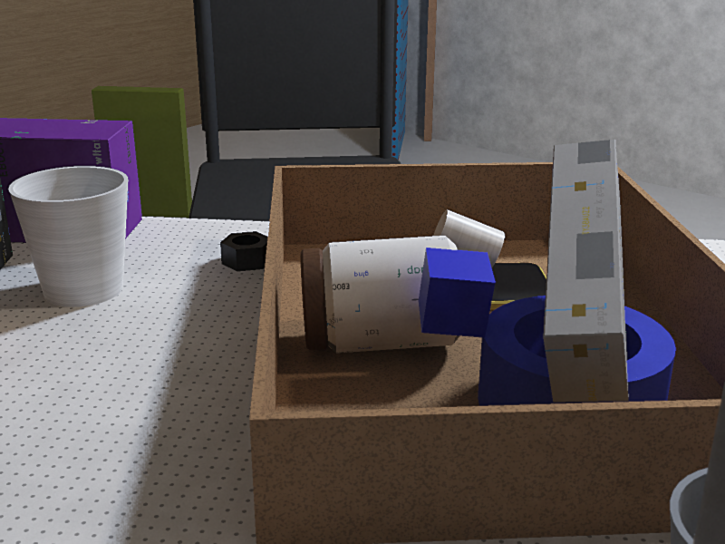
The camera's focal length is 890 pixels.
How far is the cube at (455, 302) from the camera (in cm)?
55.1
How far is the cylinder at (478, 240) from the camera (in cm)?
70.4
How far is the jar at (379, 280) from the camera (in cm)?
59.6
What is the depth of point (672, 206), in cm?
306.7
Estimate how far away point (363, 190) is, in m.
0.783
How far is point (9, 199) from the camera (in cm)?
79.1
